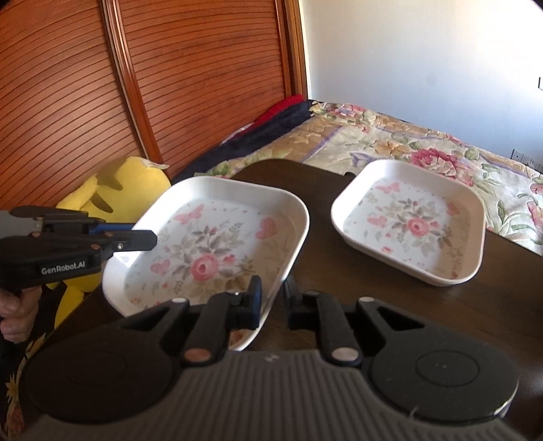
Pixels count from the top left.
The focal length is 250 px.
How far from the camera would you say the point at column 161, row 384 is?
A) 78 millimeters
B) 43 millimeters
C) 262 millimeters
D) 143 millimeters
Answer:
B
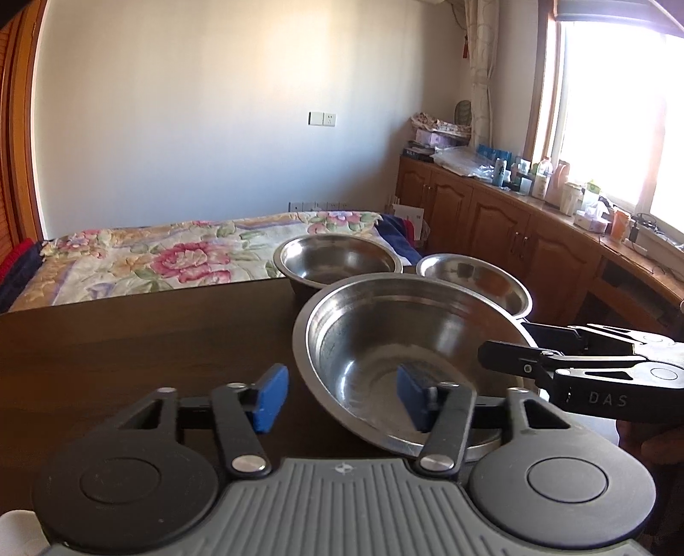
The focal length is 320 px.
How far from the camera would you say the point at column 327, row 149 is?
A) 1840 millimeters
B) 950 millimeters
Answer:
A
